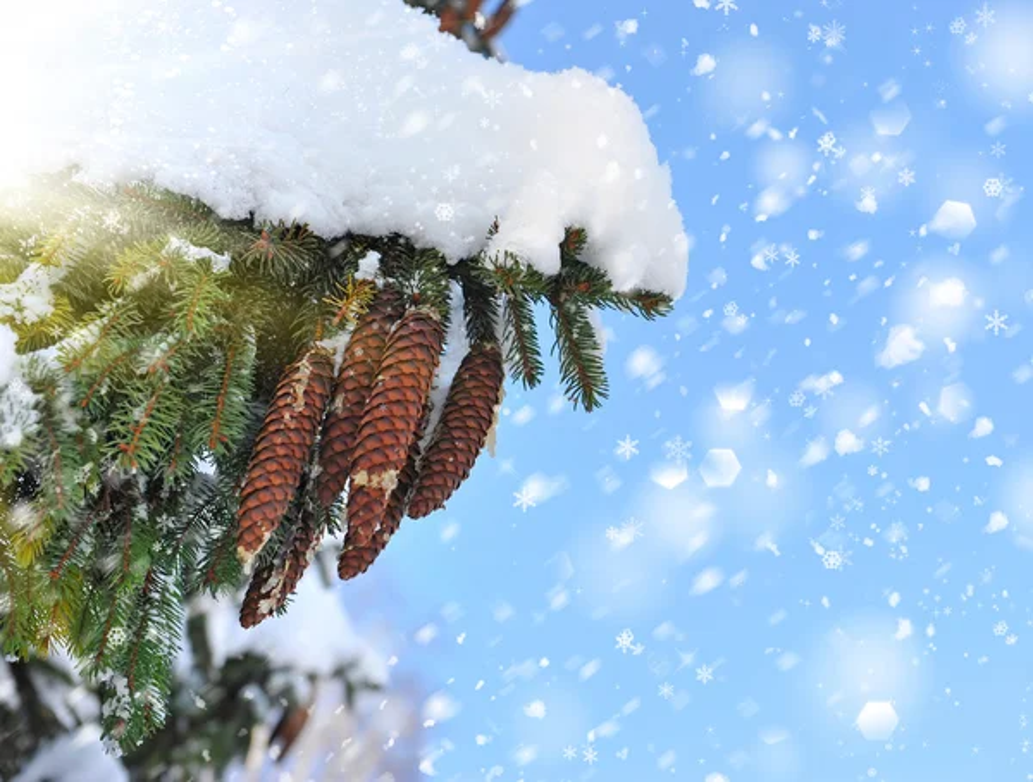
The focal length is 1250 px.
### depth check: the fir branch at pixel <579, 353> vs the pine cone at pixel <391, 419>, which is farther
the fir branch

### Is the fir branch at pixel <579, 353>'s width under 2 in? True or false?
true

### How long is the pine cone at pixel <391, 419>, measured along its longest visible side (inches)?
4.6 in

